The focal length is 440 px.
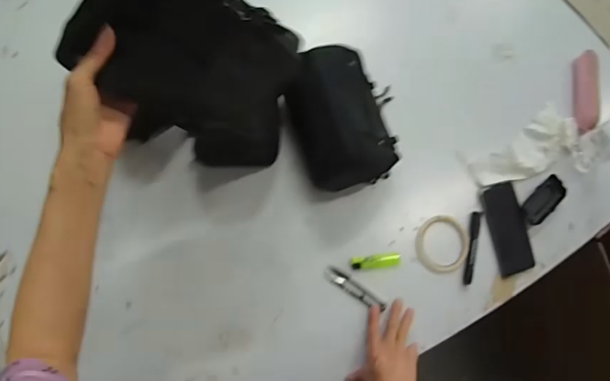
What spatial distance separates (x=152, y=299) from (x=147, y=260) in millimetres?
68

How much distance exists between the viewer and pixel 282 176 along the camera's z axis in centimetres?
72.6

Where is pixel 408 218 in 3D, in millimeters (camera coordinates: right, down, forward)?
(177, 44, 726)

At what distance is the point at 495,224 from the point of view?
2.360ft

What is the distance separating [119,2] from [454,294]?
647 mm

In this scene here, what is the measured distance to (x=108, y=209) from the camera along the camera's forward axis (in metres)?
0.700

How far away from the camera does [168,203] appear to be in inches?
27.88

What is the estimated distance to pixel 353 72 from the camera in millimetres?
676

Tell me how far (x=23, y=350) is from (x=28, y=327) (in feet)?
0.078

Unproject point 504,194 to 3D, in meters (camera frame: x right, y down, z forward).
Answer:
(0.364, 0.000, 0.731)

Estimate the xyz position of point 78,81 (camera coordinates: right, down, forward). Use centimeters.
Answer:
(-18.8, -9.8, 32.7)

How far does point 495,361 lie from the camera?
1.215 meters

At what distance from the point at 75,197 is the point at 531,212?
720mm

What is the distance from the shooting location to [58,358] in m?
0.328

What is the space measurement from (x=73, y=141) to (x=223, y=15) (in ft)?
0.550

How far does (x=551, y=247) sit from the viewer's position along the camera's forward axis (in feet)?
2.395

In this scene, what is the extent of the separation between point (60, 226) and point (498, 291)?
683mm

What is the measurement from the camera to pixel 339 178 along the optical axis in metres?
0.662
